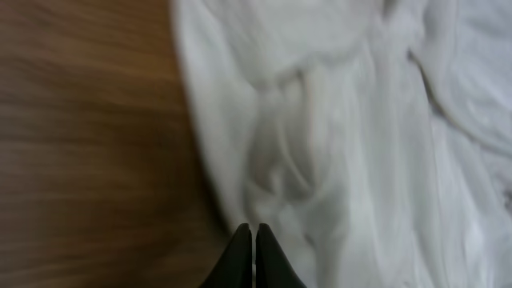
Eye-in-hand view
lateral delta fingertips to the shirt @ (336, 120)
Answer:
Right: 1.9 in
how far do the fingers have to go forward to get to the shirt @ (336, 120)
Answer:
2.9 in
